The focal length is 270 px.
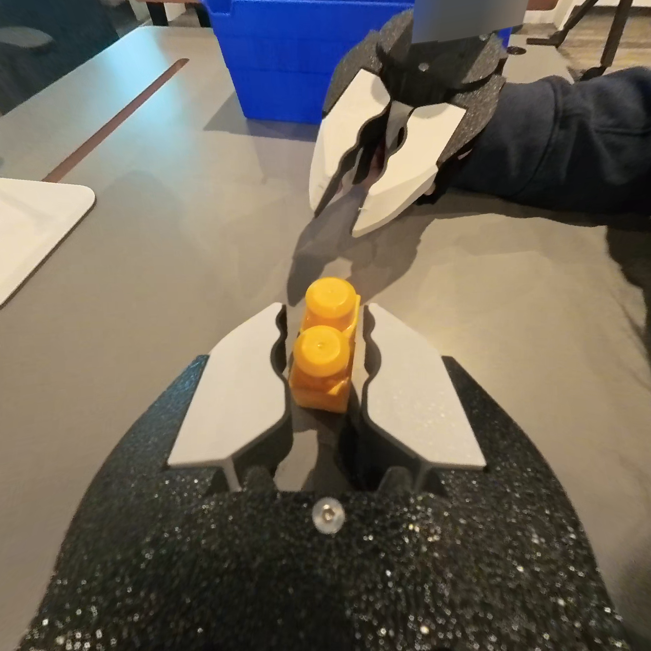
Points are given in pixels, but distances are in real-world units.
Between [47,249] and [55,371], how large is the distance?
0.125m

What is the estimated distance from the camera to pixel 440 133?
0.150 meters

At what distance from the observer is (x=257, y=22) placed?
0.264m

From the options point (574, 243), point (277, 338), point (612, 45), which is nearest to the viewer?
point (277, 338)

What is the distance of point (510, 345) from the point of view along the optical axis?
0.187 meters

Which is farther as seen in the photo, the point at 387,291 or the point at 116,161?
the point at 116,161

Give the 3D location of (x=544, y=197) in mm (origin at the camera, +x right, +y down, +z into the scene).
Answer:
(193, -113, 240)

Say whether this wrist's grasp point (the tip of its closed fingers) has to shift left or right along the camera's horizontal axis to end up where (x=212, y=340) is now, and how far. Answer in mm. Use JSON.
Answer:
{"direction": "left", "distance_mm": 82}

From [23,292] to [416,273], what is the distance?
316mm

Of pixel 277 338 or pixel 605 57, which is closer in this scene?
pixel 277 338

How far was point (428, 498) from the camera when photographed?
0.052 meters

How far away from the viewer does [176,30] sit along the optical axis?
53.2cm

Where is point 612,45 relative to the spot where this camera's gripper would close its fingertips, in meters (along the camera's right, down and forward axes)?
(1.855, -1.806, 1.625)

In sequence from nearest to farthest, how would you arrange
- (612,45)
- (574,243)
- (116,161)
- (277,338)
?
(277,338) → (574,243) → (116,161) → (612,45)

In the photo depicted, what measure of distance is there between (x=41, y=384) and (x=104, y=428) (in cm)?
6.1

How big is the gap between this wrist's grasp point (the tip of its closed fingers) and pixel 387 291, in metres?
0.085

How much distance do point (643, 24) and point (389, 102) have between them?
4367mm

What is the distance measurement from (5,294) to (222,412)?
0.268m

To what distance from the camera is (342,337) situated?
0.430ft

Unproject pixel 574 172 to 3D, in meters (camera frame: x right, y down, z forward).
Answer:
(0.201, -0.124, 0.220)

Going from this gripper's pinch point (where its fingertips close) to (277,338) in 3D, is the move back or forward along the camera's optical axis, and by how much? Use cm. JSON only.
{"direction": "back", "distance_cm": 4.3}

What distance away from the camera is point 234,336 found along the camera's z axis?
0.102 m

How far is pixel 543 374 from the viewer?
176 mm

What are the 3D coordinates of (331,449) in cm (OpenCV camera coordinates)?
(0.3, 7.1, 15.7)

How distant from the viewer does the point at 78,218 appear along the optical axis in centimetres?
25.7

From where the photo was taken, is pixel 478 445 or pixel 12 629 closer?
pixel 478 445

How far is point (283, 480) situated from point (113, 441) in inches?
4.14
